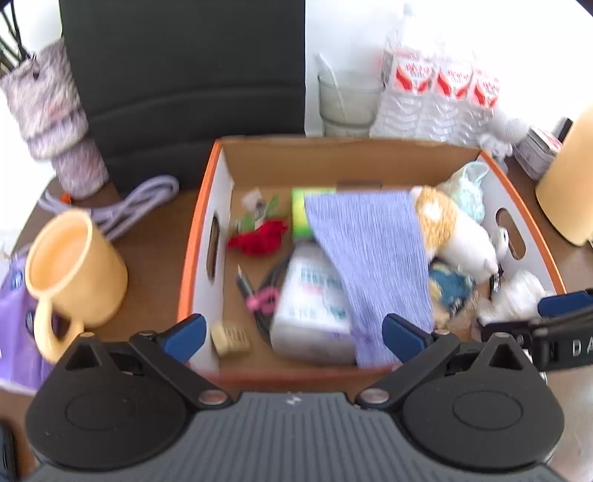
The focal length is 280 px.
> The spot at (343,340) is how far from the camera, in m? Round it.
0.17m
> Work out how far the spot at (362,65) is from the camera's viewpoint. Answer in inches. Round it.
12in
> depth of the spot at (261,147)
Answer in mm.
275mm
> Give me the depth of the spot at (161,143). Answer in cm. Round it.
28cm
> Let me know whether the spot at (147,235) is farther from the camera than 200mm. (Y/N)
Y
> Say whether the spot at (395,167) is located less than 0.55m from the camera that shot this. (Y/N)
Y
